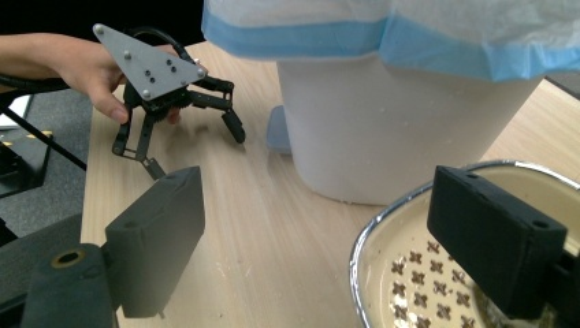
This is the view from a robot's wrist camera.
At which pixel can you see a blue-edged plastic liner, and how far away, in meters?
(383,36), 0.14 m
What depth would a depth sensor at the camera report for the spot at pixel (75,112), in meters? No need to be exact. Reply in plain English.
The distance from the camera to the spot at pixel (75,112) is 1.50 m.
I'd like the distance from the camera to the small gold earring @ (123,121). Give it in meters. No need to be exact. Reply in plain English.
This image doesn't seem to have a small gold earring in it.
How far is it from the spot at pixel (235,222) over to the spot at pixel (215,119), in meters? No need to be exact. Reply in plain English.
Measured in 3D, the distance from the spot at pixel (235,222) to the spot at pixel (215,119) is 0.16 m.
